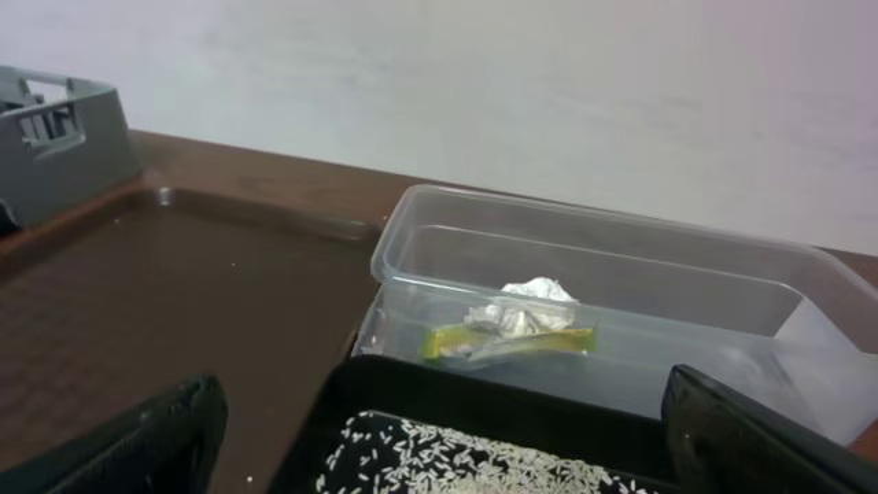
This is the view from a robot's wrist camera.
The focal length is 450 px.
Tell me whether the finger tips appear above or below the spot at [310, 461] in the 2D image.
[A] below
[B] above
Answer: [B] above
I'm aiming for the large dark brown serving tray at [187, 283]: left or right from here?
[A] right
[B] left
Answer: [B] left
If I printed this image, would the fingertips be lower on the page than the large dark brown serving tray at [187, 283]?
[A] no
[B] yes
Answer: [B] yes
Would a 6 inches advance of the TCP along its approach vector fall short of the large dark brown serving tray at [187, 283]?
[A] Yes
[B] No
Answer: [A] Yes
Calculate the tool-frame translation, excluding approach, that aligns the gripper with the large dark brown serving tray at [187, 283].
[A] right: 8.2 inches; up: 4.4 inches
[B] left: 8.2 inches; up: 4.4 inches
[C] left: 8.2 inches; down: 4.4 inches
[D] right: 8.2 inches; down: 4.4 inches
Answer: [C] left: 8.2 inches; down: 4.4 inches
